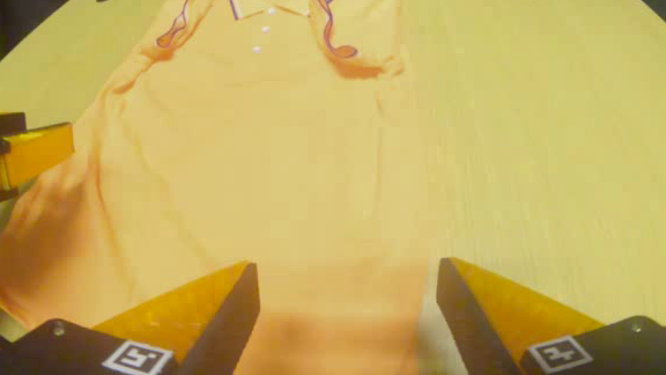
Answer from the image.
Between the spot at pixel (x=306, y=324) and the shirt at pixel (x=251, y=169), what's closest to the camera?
spot at pixel (x=306, y=324)
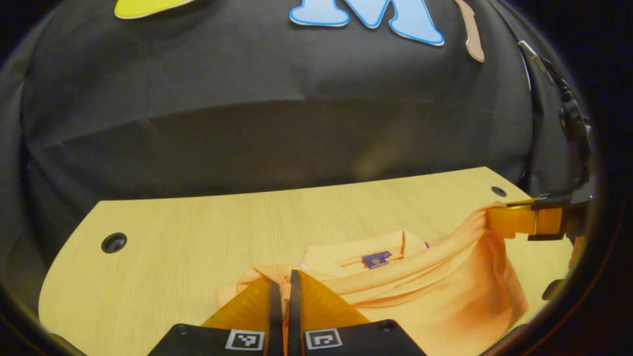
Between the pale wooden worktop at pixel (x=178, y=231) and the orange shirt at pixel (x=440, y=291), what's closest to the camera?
orange shirt
